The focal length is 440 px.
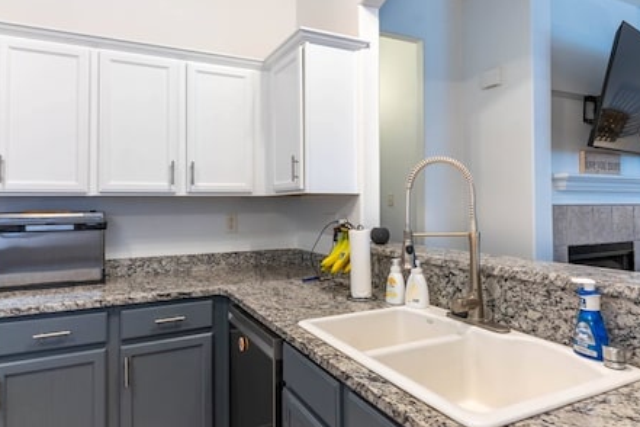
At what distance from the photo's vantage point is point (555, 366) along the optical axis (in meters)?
1.13

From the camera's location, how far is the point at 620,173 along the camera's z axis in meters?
3.50

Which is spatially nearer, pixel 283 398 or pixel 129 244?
pixel 283 398

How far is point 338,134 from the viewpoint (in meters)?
2.20

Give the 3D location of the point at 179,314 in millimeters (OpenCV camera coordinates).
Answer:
(-647, 462, 2071)

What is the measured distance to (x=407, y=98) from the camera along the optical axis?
11.1ft

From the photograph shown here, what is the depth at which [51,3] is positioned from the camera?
2.37 meters

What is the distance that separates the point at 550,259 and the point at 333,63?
206 centimetres

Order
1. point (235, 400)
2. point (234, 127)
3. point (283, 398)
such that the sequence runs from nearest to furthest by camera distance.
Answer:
point (283, 398) → point (235, 400) → point (234, 127)

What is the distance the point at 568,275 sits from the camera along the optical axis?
3.96 ft

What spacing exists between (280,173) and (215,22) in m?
1.17

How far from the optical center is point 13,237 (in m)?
2.07

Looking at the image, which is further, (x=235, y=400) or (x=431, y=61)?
(x=431, y=61)

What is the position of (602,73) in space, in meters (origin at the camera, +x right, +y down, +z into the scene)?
(2.27, -1.12, 3.37)

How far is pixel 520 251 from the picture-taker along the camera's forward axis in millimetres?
3007

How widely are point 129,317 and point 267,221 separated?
116cm

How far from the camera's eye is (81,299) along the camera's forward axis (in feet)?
6.24

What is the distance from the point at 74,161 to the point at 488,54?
2817 mm

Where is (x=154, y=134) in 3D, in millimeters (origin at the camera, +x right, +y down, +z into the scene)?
(-862, -418, 2298)

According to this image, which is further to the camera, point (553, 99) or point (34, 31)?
point (553, 99)

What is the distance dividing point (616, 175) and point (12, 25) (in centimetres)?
410

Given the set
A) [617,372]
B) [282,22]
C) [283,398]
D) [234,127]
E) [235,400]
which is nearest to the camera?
[617,372]

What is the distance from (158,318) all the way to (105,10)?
69.6 inches
